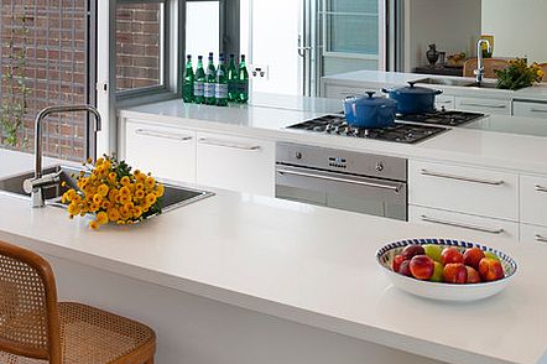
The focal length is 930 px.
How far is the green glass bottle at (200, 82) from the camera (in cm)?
523.8
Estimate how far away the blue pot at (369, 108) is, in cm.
431.6
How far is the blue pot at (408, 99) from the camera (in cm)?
453.9
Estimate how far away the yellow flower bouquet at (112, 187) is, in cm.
262.9
